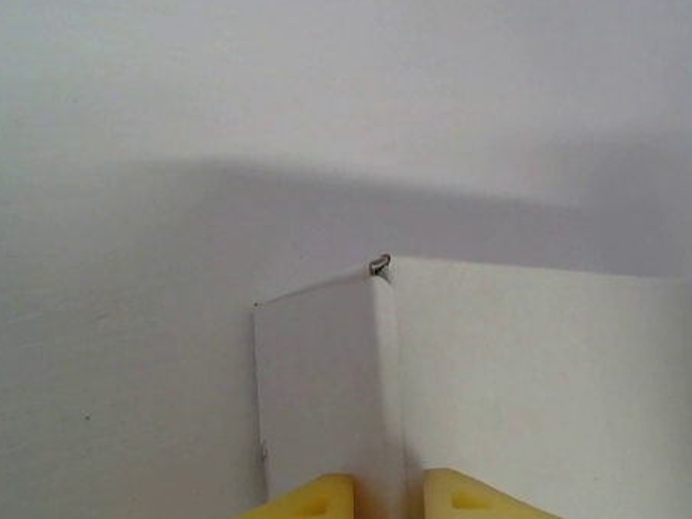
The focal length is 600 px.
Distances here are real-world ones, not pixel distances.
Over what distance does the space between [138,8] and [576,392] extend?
4.69 inches

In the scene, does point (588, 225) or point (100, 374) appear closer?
point (100, 374)

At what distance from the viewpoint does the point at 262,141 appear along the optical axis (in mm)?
135

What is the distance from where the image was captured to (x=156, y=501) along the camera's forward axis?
0.353ft

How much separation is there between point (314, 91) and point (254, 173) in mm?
29

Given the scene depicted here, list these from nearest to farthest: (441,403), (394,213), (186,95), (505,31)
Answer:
(441,403) < (186,95) < (394,213) < (505,31)

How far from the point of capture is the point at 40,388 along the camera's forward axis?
0.10 meters

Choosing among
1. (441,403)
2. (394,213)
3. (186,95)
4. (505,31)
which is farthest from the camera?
(505,31)

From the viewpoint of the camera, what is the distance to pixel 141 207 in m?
0.12

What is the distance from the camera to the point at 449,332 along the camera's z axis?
0.10 m

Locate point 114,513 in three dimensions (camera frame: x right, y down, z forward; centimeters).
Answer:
(-4.0, 4.4, 10.3)

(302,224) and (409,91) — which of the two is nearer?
(302,224)

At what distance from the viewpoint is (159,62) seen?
0.404 ft

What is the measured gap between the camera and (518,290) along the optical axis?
0.384ft

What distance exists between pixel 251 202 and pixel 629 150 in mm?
187

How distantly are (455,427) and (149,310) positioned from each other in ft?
0.20

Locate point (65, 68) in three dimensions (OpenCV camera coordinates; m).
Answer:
(-0.051, -0.034, 0.111)

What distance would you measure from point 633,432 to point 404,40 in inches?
4.70

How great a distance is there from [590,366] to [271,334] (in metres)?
0.07

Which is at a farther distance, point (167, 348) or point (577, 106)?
point (577, 106)

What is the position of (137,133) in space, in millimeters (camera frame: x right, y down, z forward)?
(-40, -24, 118)

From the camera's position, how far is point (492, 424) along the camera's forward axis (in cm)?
10.6

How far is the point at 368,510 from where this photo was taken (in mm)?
90
